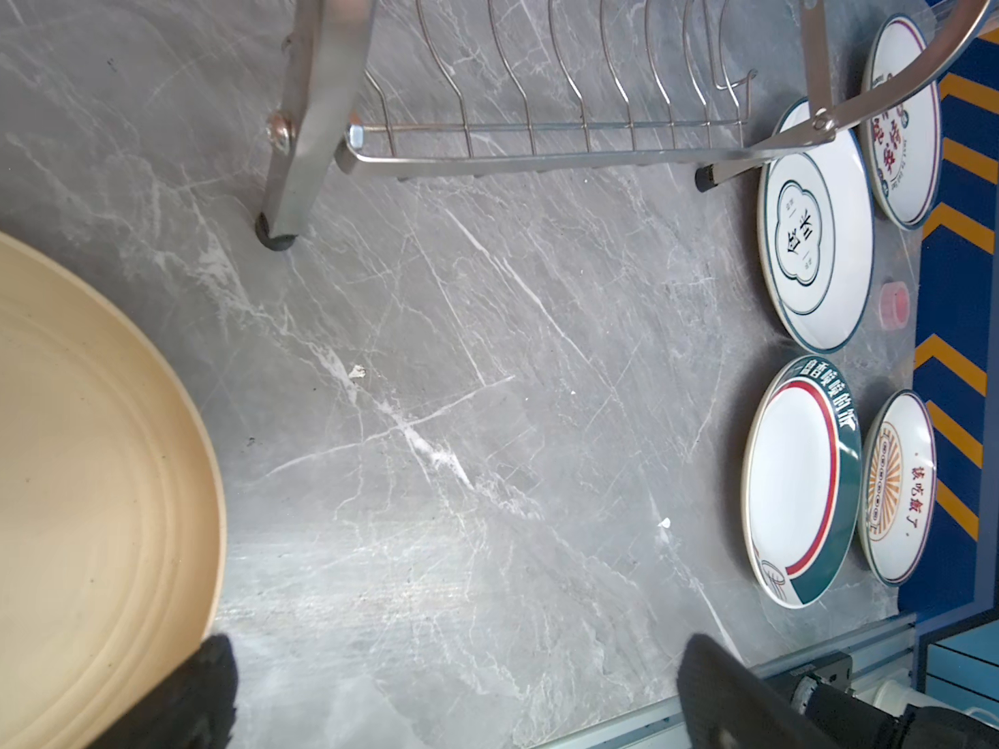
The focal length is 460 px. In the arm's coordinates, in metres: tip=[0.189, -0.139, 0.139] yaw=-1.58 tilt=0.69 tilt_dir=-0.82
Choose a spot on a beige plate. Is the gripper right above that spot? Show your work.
Beige plate: at (25, 492)
Where the gripper would land: (308, 520)
Gap right in the image ~ -0.094 m
Gap up in the image ~ 0.021 m
Image right, in the arm's axes = (cos(yaw), sin(yaw)) = (cos(-1.58), sin(-1.58)) = (-0.009, -1.000)
Image up, in the arm's axes = (-sin(yaw), cos(yaw)) = (1.000, -0.009)
Move = gap right * image right + gap up * image up = -0.094 * (-0.009, -1.000) + 0.021 * (1.000, -0.009) = (0.022, 0.094) m
Target = tip + move = (0.189, -0.139) + (0.022, 0.094) = (0.211, -0.045) m
Length of the move = sqrt(0.022**2 + 0.094**2) = 0.097 m
Lined up (within 0.02 m)? 0.097 >= 0.02, so no
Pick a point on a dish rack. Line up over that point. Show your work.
Dish rack: at (321, 134)
Where the gripper would land: (308, 520)
Gap right in the image ~ -0.017 m (measured parallel to the ground, though from here the point appears right of the landing spot)
Gap up in the image ~ 0.113 m
Image right, in the arm's axes = (cos(yaw), sin(yaw)) = (cos(-1.58), sin(-1.58)) = (-0.009, -1.000)
Image up, in the arm's axes = (-sin(yaw), cos(yaw)) = (1.000, -0.009)
Move = gap right * image right + gap up * image up = -0.017 * (-0.009, -1.000) + 0.113 * (1.000, -0.009) = (0.113, 0.016) m
Target = tip + move = (0.189, -0.139) + (0.113, 0.016) = (0.302, -0.123) m
Length of the move = sqrt(0.113**2 + 0.016**2) = 0.114 m
Already lined up (within 0.02 m)? 0.114 >= 0.02, so no
